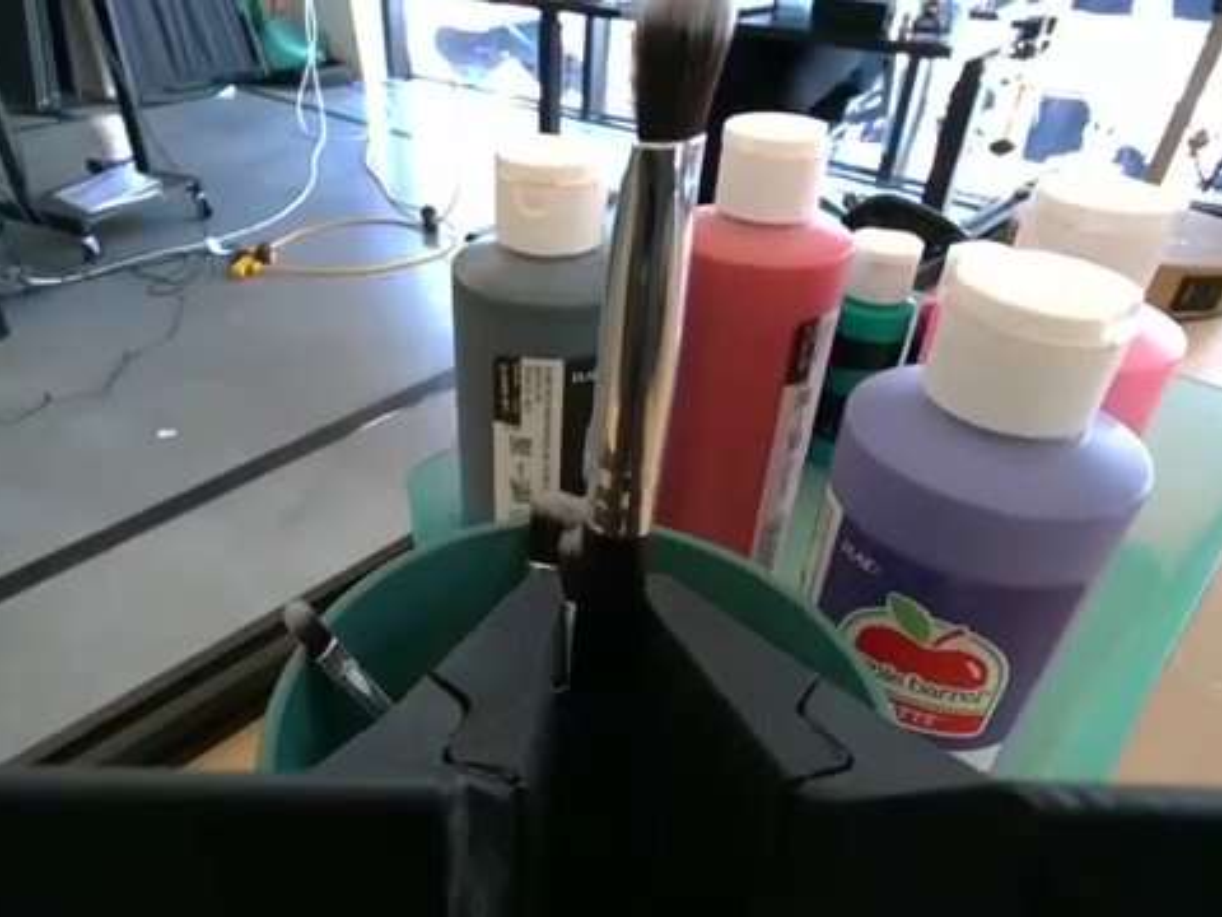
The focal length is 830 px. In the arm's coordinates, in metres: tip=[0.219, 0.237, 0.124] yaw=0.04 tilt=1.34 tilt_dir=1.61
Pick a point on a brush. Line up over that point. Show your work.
Brush: pixel (642, 284)
Going straight down, the gripper lands at: (592, 610)
Error right in the image ≈ 0.001 m
Error up in the image ≈ -0.006 m, ignoring height (the point only appears above the landing spot because of the viewpoint)
Image right, in the arm's axes = (cos(yaw), sin(yaw)) = (cos(0.04), sin(0.04)) = (0.999, 0.040)
Image up, in the arm's axes = (-sin(yaw), cos(yaw)) = (-0.040, 0.999)
Move = error right · image right + error up · image up = 0.001 · (0.999, 0.040) + (-0.006) · (-0.040, 0.999) = (0.001, -0.006) m
Target = tip + move = (0.219, 0.237) + (0.001, -0.006) = (0.220, 0.231) m
Distance to move = √(0.001² + (-0.006)²) = 0.006 m
Lined up before the move (within 0.02 m)? 0.006 < 0.02, so yes
